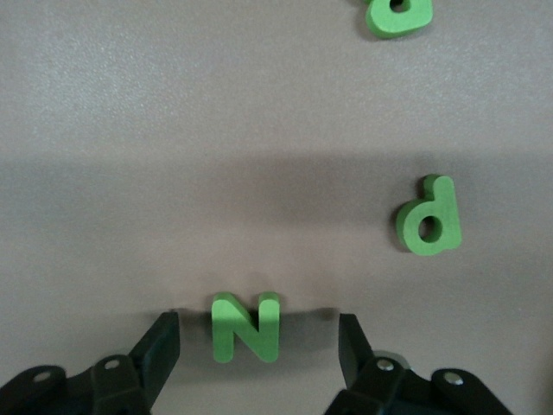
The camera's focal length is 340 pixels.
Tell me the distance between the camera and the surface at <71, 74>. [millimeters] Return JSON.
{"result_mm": 128}
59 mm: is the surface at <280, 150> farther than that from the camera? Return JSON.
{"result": true}
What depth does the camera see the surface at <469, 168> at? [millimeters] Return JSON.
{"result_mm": 142}
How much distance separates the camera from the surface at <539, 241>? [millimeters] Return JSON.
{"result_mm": 151}
